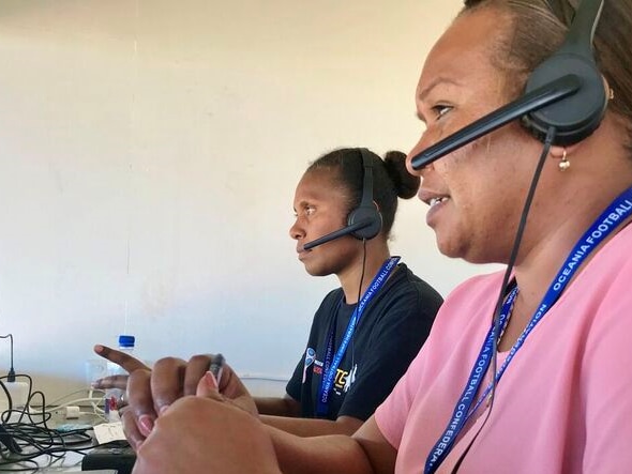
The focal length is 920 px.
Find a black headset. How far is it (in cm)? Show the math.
Pixel: (363, 212)
Endpoints: (348, 234), (379, 158)
Span in the image = √((379 - 348)² + (234 - 158)²) = 82 px
Actual span ≈ 14.9 cm
Distance = focal length × actual span / span in the image = 920 × 14.9 / 82 = 167.2 cm
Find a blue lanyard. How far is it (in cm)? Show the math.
Pixel: (347, 337)
Endpoints: (316, 414), (391, 257)
Span in the image = √((391 - 316)² + (414 - 257)²) = 174 px
Actual span ≈ 30.9 cm
Distance = focal length × actual span / span in the image = 920 × 30.9 / 174 = 163.4 cm
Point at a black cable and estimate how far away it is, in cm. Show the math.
Pixel: (358, 301)
Endpoints: (346, 385), (365, 239)
Span in the image = √((365 - 346)² + (385 - 239)²) = 147 px
Actual span ≈ 27.1 cm
Distance = focal length × actual span / span in the image = 920 × 27.1 / 147 = 169.6 cm
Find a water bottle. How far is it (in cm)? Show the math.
Pixel: (118, 370)
Endpoints: (111, 410), (128, 334)
Span in the image = √((128 - 111)² + (410 - 334)²) = 78 px
Actual span ≈ 16.6 cm
Distance = focal length × actual span / span in the image = 920 × 16.6 / 78 = 195.8 cm
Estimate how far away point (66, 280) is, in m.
2.075
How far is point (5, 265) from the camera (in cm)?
205.6
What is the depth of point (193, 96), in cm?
211.3
